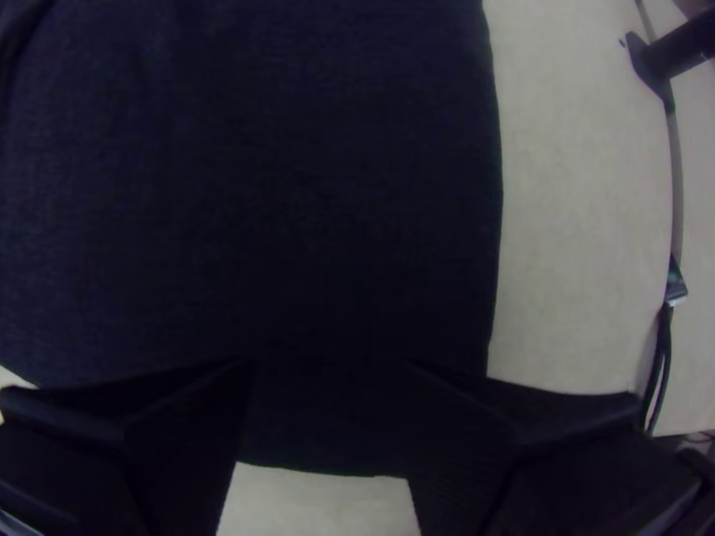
Estimate, in the real 3D scene, the distance from the spot at 133,350 to the spot at 391,305. Answer: 10.3 centimeters.
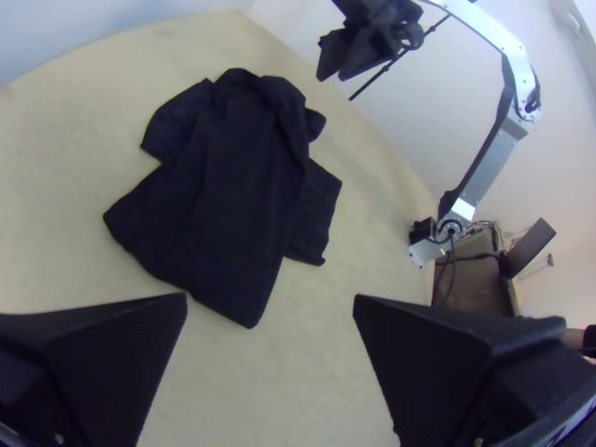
Estimate, in the real 3D scene, the distance from the spot at 299,427 to the spot at 66,144. Answer: 40.0 centimeters.
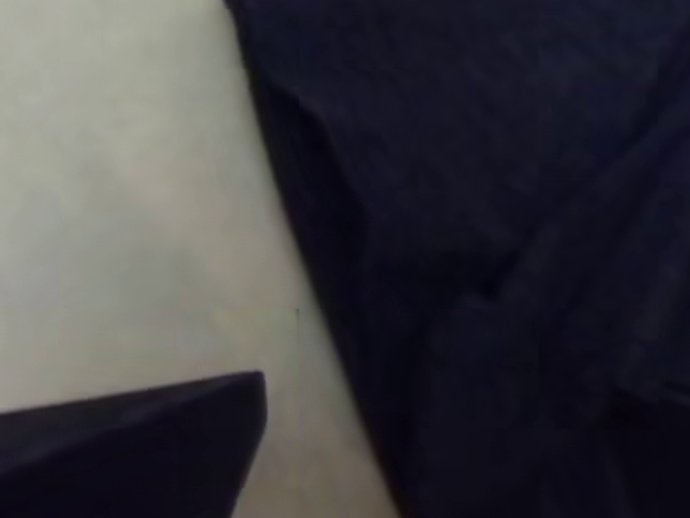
Estimate, in the real 3D scene, the distance from the spot at 507,116 to the spot at 358,298. Answer: 5.7 centimeters.
